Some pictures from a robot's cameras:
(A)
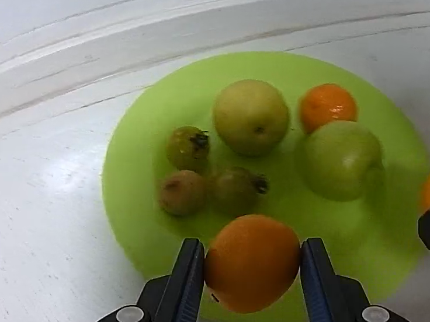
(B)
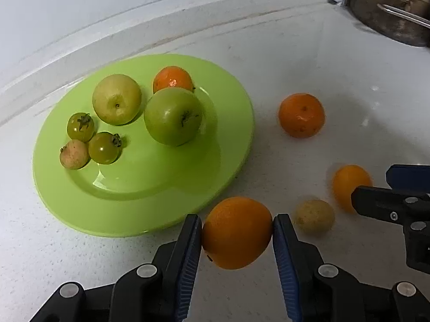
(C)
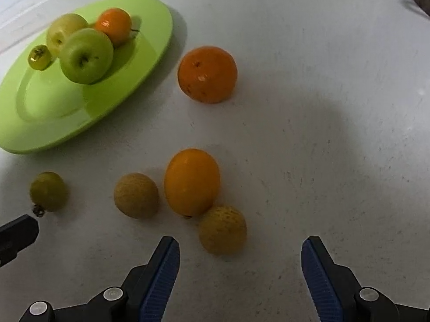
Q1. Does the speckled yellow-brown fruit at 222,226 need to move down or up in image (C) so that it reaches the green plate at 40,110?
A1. up

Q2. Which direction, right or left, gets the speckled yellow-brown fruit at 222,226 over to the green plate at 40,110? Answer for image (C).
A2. left

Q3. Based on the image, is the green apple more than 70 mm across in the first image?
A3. no

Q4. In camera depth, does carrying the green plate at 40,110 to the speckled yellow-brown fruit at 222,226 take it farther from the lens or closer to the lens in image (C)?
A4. closer

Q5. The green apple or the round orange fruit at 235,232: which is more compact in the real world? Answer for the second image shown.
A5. round orange fruit

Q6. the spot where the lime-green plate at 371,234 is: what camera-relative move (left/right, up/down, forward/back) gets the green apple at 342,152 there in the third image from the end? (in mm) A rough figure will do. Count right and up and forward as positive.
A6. (22, -49, 10)

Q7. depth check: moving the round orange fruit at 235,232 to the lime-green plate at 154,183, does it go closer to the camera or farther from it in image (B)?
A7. farther

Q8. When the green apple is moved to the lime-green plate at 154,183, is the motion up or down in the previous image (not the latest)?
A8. down

